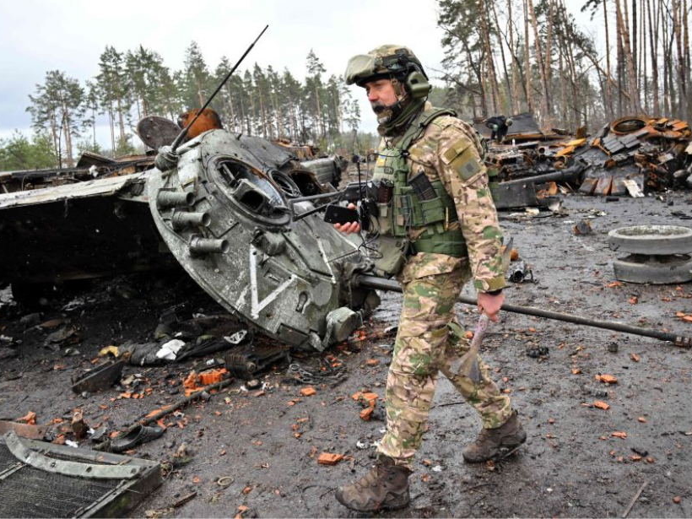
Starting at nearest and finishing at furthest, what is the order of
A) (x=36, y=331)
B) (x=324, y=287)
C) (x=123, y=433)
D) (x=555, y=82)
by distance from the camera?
(x=123, y=433) → (x=324, y=287) → (x=36, y=331) → (x=555, y=82)

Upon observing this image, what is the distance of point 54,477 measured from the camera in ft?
10.8

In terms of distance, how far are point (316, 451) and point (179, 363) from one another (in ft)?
7.72

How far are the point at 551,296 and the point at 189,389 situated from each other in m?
4.29

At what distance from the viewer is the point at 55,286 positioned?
8557mm

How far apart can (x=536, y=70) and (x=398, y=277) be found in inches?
1749

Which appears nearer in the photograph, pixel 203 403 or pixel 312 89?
pixel 203 403

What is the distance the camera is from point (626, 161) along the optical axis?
1417 cm

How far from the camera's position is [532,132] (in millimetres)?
18795

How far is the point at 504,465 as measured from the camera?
10.2ft

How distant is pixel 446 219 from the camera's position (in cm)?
268

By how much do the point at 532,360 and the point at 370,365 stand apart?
1426 millimetres

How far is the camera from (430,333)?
271cm

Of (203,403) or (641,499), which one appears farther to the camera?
(203,403)

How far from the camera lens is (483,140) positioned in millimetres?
2860

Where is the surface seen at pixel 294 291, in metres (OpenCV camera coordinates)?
(-0.46, 0.29, 4.82)

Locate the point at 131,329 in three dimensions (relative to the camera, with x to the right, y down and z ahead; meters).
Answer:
(-2.63, 0.86, 6.63)

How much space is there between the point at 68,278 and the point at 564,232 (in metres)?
8.49

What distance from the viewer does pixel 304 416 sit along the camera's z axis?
13.3ft

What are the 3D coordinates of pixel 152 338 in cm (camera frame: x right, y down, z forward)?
(-222, 91, 620)

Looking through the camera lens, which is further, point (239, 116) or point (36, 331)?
point (239, 116)

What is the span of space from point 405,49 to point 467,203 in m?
0.89

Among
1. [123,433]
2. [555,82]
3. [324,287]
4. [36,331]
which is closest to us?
[123,433]
